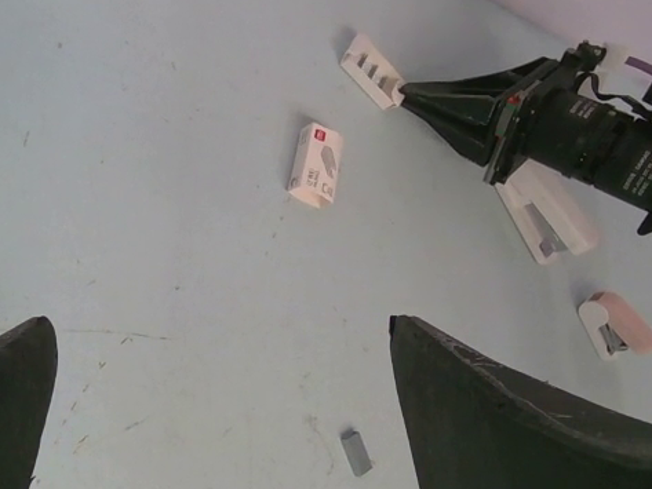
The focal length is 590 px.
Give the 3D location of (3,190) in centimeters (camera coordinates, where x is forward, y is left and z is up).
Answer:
(29.9, 17.5, 3.0)

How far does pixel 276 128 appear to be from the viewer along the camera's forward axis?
1.419 feet

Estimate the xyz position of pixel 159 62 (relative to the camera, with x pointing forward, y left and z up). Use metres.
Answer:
(0.383, 0.111, 0.121)

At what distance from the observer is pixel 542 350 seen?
1.845ft

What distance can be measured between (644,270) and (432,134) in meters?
0.33

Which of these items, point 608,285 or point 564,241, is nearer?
point 564,241

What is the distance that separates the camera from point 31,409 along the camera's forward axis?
4.70 inches

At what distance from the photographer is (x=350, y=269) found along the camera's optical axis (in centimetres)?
44.3

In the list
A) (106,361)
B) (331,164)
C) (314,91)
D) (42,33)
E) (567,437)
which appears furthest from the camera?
(314,91)

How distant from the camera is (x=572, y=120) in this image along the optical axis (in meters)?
0.47

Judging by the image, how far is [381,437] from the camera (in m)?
0.42

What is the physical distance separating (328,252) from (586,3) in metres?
0.45

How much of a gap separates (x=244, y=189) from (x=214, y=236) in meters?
0.04

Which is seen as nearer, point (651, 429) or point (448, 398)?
point (651, 429)

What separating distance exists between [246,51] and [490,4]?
0.34m

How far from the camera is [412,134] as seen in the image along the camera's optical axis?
0.53 metres

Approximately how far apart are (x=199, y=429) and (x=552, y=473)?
0.29 meters

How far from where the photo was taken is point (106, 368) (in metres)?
0.31

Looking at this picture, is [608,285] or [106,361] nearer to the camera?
[106,361]

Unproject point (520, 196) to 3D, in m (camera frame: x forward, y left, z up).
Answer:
(0.569, -0.171, 0.043)

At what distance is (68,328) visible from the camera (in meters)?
0.30

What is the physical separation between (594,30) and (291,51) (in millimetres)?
424

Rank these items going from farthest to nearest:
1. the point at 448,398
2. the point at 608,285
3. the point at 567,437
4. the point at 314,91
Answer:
the point at 608,285, the point at 314,91, the point at 448,398, the point at 567,437
